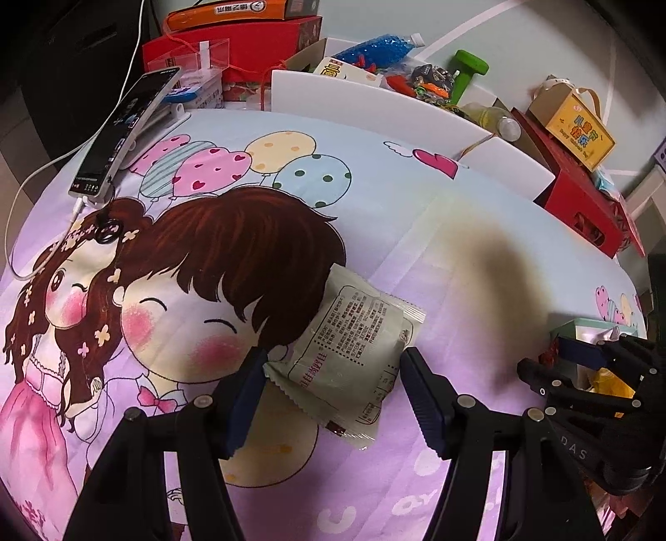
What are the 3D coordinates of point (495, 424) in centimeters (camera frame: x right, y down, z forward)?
(5.5, 4.6, 6.3)

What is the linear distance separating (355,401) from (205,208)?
0.159 meters

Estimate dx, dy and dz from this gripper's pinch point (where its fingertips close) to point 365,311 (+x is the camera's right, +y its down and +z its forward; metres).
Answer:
(0.018, -0.021, 0.005)

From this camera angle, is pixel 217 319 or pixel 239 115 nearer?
pixel 217 319

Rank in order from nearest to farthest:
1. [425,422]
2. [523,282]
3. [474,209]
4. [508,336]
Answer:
[425,422] → [508,336] → [523,282] → [474,209]

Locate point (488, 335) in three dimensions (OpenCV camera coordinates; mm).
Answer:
(113, 36, 158)

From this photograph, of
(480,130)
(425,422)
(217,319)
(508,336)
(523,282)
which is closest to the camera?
(425,422)

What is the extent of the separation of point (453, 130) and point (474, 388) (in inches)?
11.03

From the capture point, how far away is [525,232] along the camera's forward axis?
0.218 metres

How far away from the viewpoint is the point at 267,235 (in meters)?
0.160

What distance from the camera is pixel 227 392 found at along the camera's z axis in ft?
0.261

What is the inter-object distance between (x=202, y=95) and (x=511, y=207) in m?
0.438

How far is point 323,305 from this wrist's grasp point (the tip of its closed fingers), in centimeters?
2.6

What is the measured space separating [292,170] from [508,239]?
21.0cm

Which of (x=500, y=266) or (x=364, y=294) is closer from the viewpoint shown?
(x=364, y=294)

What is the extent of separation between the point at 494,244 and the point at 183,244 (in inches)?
9.85

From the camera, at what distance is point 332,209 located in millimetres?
177

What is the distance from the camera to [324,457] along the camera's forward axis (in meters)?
0.111

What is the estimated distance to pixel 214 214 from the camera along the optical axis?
0.161 m

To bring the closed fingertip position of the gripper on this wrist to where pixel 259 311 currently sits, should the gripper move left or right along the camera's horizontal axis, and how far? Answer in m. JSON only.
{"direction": "left", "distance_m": 0.040}

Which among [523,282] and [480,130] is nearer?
[523,282]

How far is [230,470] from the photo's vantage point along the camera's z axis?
0.099 metres

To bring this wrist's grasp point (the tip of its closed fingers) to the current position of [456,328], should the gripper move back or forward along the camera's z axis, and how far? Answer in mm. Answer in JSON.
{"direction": "forward", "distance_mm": 26}

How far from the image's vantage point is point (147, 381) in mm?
108

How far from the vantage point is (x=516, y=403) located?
0.140m

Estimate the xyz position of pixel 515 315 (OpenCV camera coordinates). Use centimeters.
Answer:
(15.0, 2.4, 17.0)

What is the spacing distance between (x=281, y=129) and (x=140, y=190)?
0.468 ft
